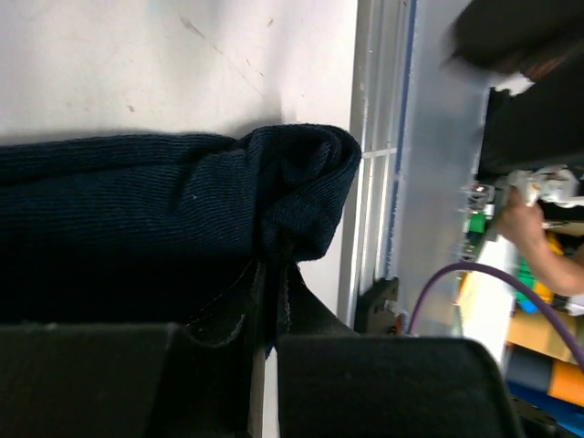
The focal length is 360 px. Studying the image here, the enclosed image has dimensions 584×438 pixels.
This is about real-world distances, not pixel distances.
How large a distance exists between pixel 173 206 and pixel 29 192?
0.114ft

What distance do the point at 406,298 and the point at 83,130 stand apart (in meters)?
0.353

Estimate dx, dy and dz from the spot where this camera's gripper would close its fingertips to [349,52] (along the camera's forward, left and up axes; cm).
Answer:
(4.3, -3.8, 10.9)

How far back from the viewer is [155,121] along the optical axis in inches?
4.04

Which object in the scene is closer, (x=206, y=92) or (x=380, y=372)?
(x=380, y=372)

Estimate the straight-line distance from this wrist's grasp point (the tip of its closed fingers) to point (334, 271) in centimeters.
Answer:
8.3

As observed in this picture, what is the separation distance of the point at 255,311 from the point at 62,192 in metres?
0.053

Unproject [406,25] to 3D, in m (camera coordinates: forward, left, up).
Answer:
(0.249, -0.081, 0.138)

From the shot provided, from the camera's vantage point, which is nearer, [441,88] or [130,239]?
[130,239]

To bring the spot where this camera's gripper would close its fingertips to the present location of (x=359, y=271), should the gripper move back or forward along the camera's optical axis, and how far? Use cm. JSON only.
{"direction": "forward", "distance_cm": 10.7}

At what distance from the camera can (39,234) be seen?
0.258ft

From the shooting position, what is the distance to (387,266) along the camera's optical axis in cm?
29.7

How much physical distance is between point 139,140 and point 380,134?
18.3 centimetres

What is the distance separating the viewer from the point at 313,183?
12.9 cm

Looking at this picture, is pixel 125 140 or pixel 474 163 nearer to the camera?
pixel 125 140

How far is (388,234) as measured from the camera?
288 millimetres

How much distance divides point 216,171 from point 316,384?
0.090m

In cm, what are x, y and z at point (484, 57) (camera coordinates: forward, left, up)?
(6.7, -3.7, 3.1)

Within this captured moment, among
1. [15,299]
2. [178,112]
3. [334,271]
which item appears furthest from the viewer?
[334,271]

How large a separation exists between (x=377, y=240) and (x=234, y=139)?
175 millimetres

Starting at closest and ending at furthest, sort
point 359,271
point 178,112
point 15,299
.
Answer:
point 15,299 < point 178,112 < point 359,271

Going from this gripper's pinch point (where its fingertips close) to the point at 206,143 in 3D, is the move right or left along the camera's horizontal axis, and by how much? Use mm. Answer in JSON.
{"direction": "left", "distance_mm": 21}

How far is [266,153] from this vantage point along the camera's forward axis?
13.2 centimetres

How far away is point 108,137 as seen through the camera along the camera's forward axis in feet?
0.297

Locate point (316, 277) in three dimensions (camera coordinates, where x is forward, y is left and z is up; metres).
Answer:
(0.205, -0.015, -0.032)

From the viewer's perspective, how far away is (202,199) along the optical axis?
0.109 meters

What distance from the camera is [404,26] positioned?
0.807ft
